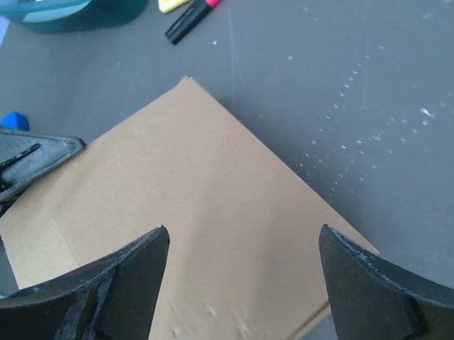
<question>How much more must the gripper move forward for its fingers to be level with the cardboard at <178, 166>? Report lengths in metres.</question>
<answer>Approximately 0.108 metres</answer>
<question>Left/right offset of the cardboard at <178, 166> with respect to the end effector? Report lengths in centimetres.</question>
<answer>5.9 centimetres left</answer>
